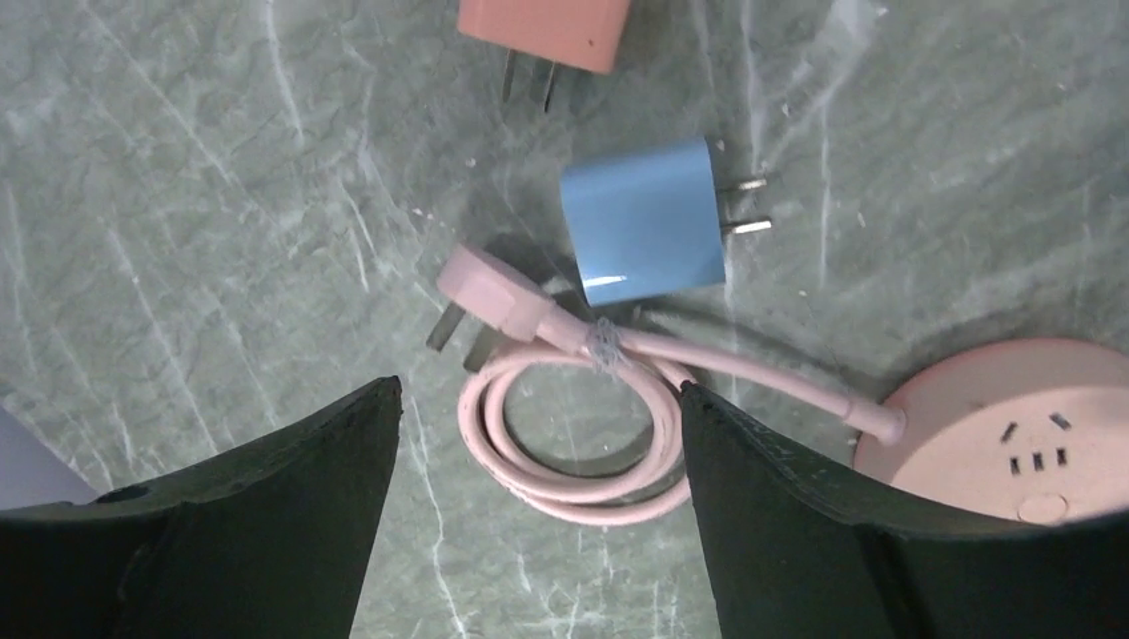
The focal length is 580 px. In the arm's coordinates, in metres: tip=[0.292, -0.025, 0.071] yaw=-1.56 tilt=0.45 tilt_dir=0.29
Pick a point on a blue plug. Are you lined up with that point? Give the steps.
Blue plug: pixel (643, 220)
Spot straight below the gripper: (559, 326)
Offset right in the image ≈ 0.023 m
Offset up in the image ≈ 0.037 m
Image right, in the arm's axes = (cos(yaw), sin(yaw)) = (cos(-1.56), sin(-1.56)) = (0.011, -1.000)
Image up, in the arm's axes = (-sin(yaw), cos(yaw)) = (1.000, 0.011)
Move = offset right × image right + offset up × image up = 0.023 × (0.011, -1.000) + 0.037 × (1.000, 0.011) = (0.037, -0.023) m
Goal = tip + move = (0.292, -0.025) + (0.037, -0.023) = (0.329, -0.048) m
Distance to move = √(0.037² + (-0.023)²) = 0.044 m
Lined up (within 0.02 m)? 0.044 ≥ 0.02, so no
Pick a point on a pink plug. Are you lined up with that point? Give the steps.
Pink plug: pixel (495, 296)
Spot straight below the gripper: (559, 326)
Offset right in the image ≈ -0.018 m
Offset up in the image ≈ 0.013 m
Image right, in the arm's axes = (cos(yaw), sin(yaw)) = (cos(-1.56), sin(-1.56)) = (0.011, -1.000)
Image up, in the arm's axes = (-sin(yaw), cos(yaw)) = (1.000, 0.011)
Move = offset right × image right + offset up × image up = -0.018 × (0.011, -1.000) + 0.013 × (1.000, 0.011) = (0.013, 0.018) m
Goal = tip + move = (0.292, -0.025) + (0.013, 0.018) = (0.305, -0.007) m
Distance to move = √(0.013² + 0.018²) = 0.022 m
Lined up (within 0.02 m)? 0.022 ≥ 0.02, so no
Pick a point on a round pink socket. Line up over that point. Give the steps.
Round pink socket: pixel (1013, 427)
Spot straight below the gripper: (559, 326)
Offset right in the image ≈ 0.141 m
Offset up in the image ≈ -0.024 m
Image right, in the arm's axes = (cos(yaw), sin(yaw)) = (cos(-1.56), sin(-1.56)) = (0.011, -1.000)
Image up, in the arm's axes = (-sin(yaw), cos(yaw)) = (1.000, 0.011)
Move = offset right × image right + offset up × image up = 0.141 × (0.011, -1.000) + (-0.024) × (1.000, 0.011) = (-0.022, -0.141) m
Goal = tip + move = (0.292, -0.025) + (-0.022, -0.141) = (0.270, -0.166) m
Distance to move = √((-0.022)² + (-0.141)²) = 0.143 m
Lined up already (within 0.02 m)? 0.143 ≥ 0.02, so no
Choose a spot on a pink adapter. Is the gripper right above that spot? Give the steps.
Pink adapter: pixel (543, 29)
Spot straight below the gripper: (559, 326)
Offset right in the image ≈ -0.004 m
Offset up in the image ≈ 0.084 m
Image right, in the arm's axes = (cos(yaw), sin(yaw)) = (cos(-1.56), sin(-1.56)) = (0.011, -1.000)
Image up, in the arm's axes = (-sin(yaw), cos(yaw)) = (1.000, 0.011)
Move = offset right × image right + offset up × image up = -0.004 × (0.011, -1.000) + 0.084 × (1.000, 0.011) = (0.084, 0.005) m
Goal = tip + move = (0.292, -0.025) + (0.084, 0.005) = (0.376, -0.020) m
Distance to move = √(0.084² + 0.005²) = 0.084 m
Lined up (within 0.02 m)? 0.084 ≥ 0.02, so no
